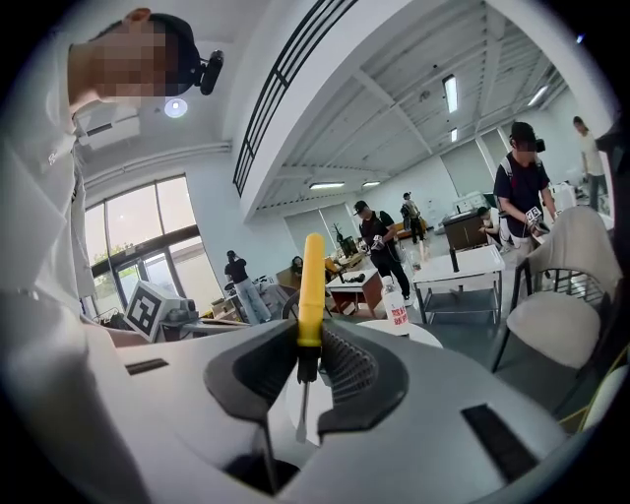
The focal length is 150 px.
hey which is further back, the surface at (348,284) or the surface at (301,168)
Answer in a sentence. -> I think the surface at (301,168).
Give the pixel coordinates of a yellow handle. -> (311,295)
